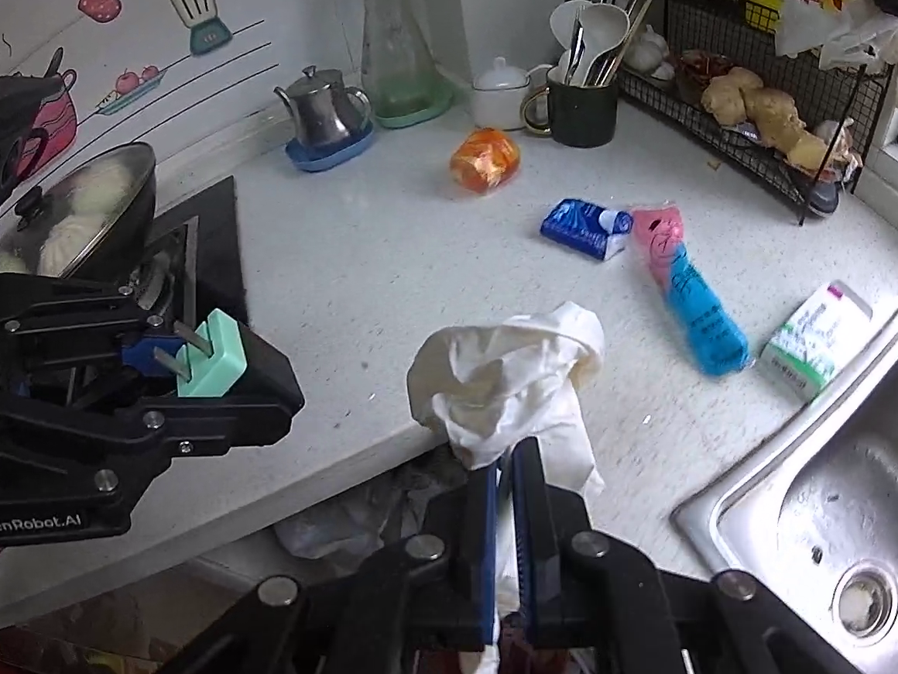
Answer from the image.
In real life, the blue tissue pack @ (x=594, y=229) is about 7.5 centimetres long.
